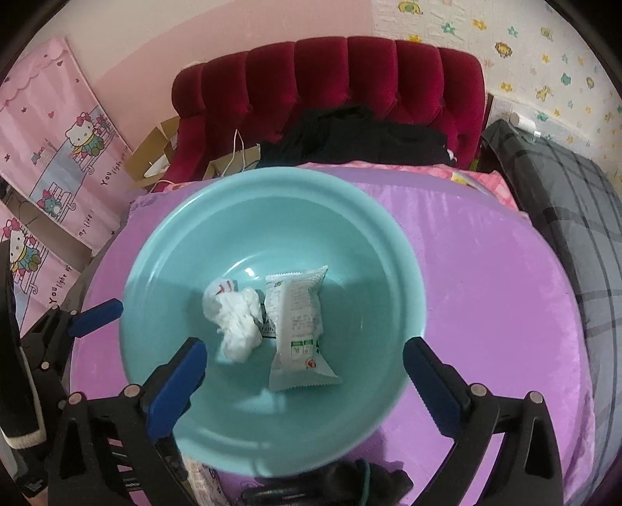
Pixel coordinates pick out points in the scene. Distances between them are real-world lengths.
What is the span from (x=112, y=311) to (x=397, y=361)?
0.23m

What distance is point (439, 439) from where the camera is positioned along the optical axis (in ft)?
0.55

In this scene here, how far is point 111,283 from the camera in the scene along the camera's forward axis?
0.31 metres

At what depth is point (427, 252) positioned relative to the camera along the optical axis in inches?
10.28

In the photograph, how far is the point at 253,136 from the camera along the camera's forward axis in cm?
79.9

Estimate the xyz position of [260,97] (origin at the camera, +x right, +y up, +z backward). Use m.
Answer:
(-0.168, 0.628, -0.696)

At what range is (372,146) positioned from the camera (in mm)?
605

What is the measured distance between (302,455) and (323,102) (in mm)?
915

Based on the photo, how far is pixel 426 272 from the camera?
0.823 feet

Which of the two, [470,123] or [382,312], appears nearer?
[382,312]

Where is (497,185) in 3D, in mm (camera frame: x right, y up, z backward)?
(344, 152, -308)

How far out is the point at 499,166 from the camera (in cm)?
72.0

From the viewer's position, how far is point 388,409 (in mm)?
124

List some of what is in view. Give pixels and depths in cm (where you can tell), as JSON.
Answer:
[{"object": "teal plastic basin", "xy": [156, 249], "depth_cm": 21.7}, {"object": "red tufted chair", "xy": [330, 85], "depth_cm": 64.4}, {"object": "pale snack packet", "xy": [299, 323], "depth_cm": 21.3}, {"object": "purple cloth", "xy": [485, 311], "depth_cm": 21.5}, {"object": "grey plaid bed", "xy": [575, 202]}, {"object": "crumpled white plastic bag", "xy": [237, 315], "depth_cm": 21.6}]

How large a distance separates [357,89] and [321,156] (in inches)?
13.23

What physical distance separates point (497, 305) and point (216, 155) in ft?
3.35

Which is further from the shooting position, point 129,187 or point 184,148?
point 129,187

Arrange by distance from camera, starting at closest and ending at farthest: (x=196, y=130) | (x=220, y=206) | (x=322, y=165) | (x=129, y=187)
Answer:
(x=220, y=206) < (x=322, y=165) < (x=196, y=130) < (x=129, y=187)
